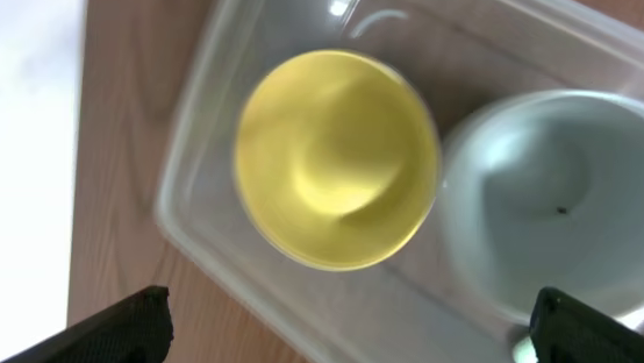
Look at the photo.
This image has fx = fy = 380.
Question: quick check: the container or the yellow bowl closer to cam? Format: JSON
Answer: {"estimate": "container"}

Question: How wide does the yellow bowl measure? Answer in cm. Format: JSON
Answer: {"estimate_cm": 11.8}

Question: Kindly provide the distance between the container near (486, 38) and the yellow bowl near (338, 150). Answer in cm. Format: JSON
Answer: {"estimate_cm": 11.5}

